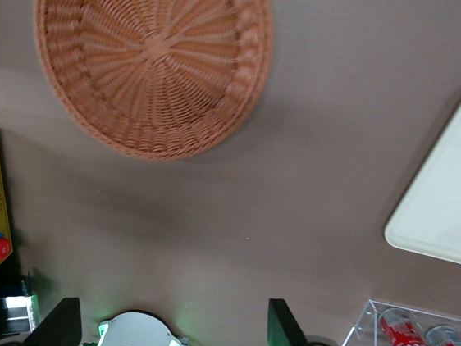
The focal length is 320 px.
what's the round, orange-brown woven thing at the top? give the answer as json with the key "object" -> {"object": "wicker basket"}
What left-right shift would put the TCP in line with the basket at (154,70)? -> 5.0cm to the left
With 20cm more along my pointing direction, would I still be short of the basket at (154,70)? True or false? -> true
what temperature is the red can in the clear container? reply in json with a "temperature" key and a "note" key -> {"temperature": null, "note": "can't tell from a photo"}
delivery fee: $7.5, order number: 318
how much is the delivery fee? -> the delivery fee is $7.5.
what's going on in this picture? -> a gripper's dark fingers are over a grey-brown surface with a round wicker basket at the top, a white flat object on the right and a clear container with cans at the bottom right.
